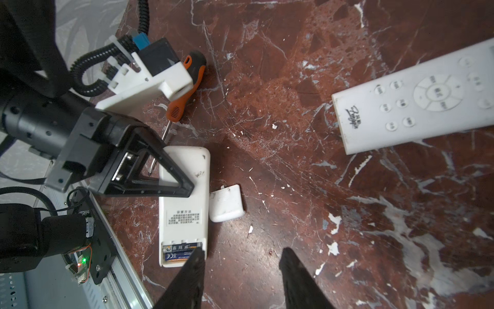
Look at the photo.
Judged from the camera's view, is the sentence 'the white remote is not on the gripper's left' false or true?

true

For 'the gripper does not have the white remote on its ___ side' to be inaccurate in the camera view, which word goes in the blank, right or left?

right

